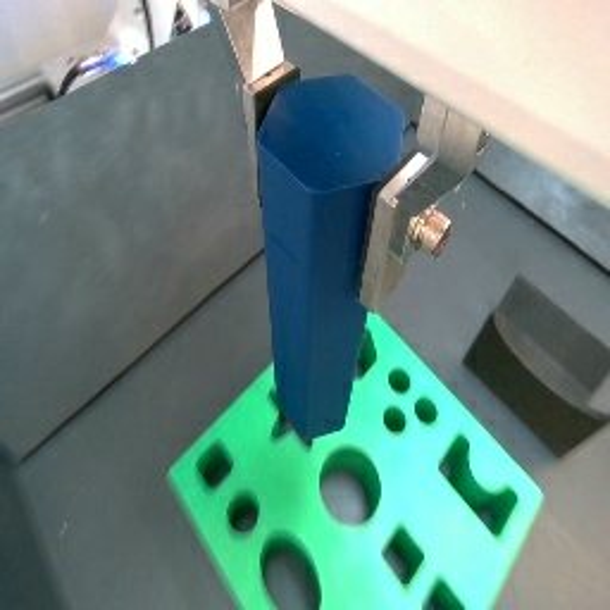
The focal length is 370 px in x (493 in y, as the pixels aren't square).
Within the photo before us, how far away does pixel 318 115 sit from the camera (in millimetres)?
138

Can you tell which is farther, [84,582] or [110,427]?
[110,427]

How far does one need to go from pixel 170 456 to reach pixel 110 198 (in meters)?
0.230

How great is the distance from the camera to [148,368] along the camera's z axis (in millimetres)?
413

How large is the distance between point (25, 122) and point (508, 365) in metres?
0.573

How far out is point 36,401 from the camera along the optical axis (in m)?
0.378

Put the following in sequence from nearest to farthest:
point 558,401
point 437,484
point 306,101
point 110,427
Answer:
point 306,101, point 437,484, point 558,401, point 110,427

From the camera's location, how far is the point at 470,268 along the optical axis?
19.38 inches

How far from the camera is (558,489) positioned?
366mm

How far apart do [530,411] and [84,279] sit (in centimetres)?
48.6

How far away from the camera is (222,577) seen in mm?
324

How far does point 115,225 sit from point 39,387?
0.151m

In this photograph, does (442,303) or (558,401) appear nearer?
(558,401)

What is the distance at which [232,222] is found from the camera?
1.534ft

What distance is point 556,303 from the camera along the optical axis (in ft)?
1.402

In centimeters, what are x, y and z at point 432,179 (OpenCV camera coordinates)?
(3.9, -2.8, 10.9)

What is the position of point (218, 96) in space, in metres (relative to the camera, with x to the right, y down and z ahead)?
(-0.101, -0.202, 0.472)

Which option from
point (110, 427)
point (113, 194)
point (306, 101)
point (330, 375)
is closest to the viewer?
point (306, 101)

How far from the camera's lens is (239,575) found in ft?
0.930

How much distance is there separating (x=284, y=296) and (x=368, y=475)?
22.2 centimetres

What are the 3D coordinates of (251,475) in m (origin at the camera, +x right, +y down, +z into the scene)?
(-0.040, 0.107, 0.318)

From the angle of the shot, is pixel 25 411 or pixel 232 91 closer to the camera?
pixel 25 411

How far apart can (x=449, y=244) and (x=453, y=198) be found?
0.073m
